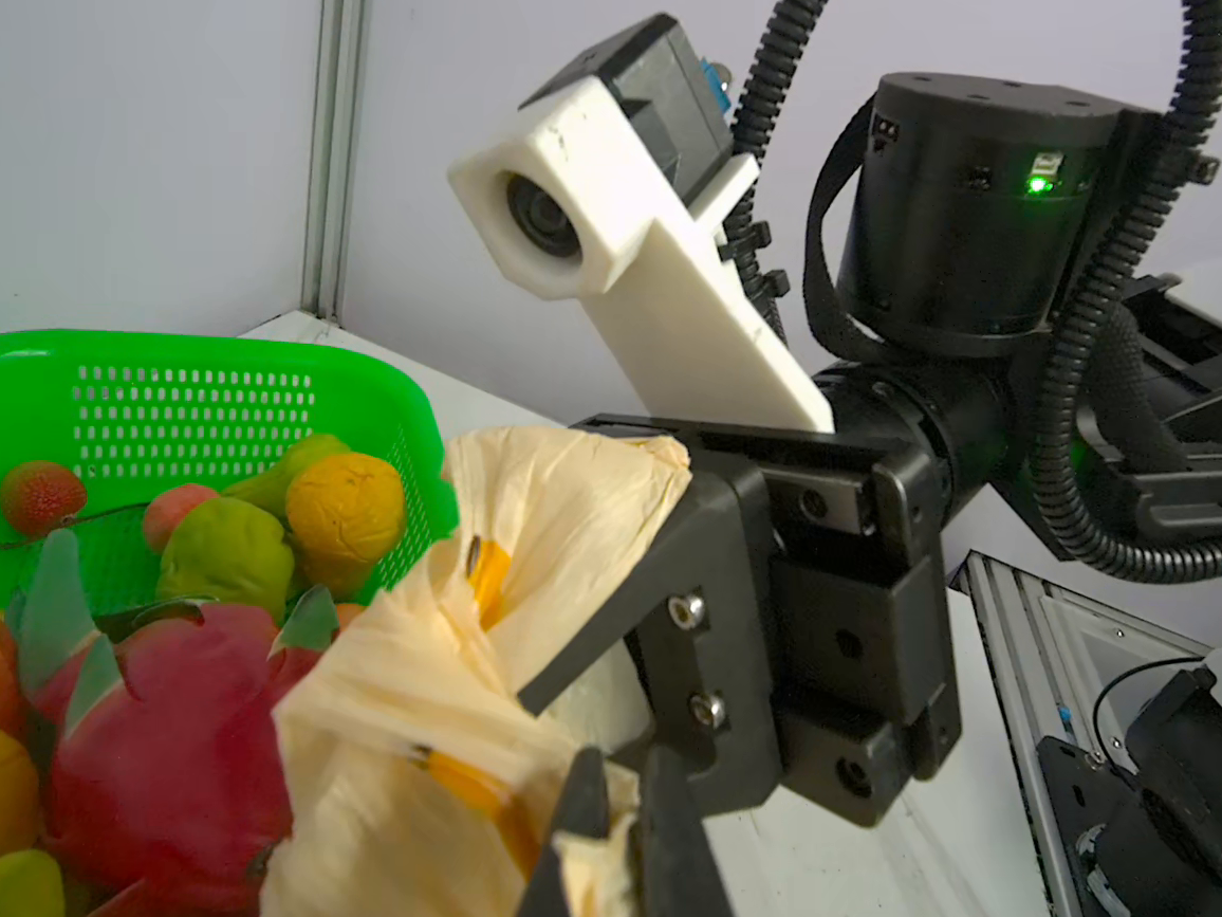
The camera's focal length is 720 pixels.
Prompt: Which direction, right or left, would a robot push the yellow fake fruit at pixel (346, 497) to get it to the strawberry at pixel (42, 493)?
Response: Left

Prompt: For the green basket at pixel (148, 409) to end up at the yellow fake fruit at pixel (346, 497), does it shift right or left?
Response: Right

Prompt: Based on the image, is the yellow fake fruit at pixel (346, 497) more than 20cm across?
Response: No

